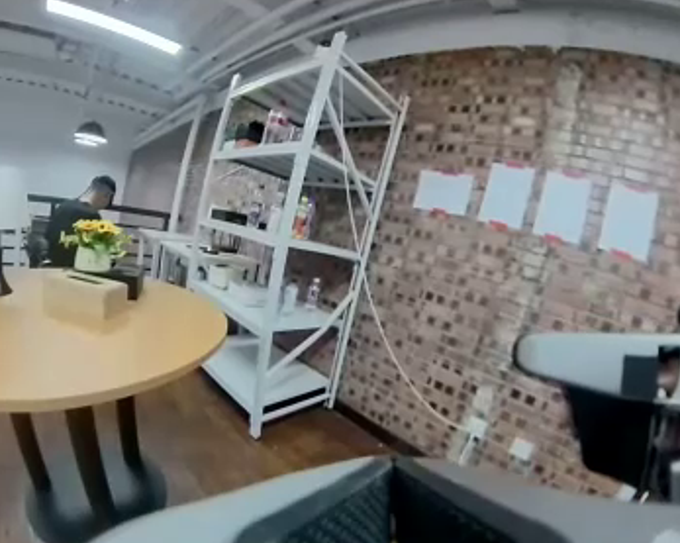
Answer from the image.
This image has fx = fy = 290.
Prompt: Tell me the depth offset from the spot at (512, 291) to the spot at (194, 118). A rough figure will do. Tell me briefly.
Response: Approximately 2.0m.

